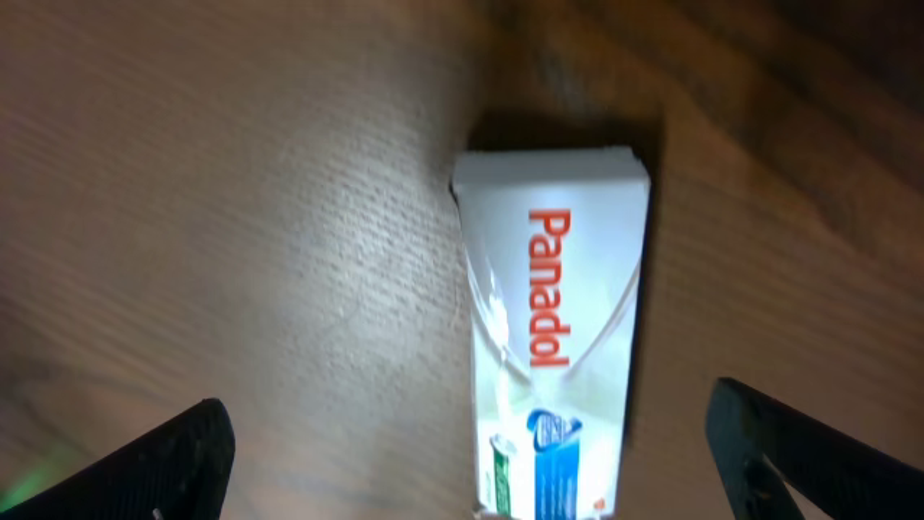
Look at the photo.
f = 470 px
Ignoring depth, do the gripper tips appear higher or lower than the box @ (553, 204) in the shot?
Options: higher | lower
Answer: lower
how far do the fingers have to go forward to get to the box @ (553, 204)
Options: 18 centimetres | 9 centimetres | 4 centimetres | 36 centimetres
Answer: 4 centimetres
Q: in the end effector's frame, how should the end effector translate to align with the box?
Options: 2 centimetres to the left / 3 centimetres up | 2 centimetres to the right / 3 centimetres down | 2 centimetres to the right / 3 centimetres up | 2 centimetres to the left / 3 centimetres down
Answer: 2 centimetres to the right / 3 centimetres up
